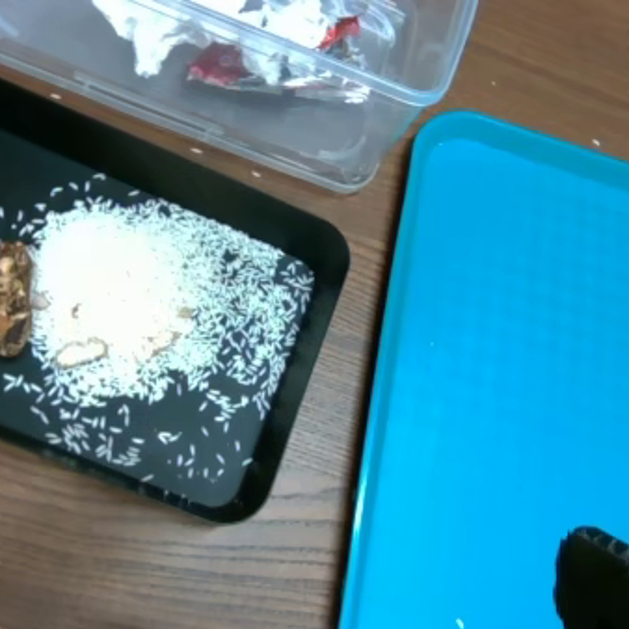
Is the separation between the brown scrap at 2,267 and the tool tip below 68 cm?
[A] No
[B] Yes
[B]
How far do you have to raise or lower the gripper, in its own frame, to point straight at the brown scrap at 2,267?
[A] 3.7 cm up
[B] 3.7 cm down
[B]
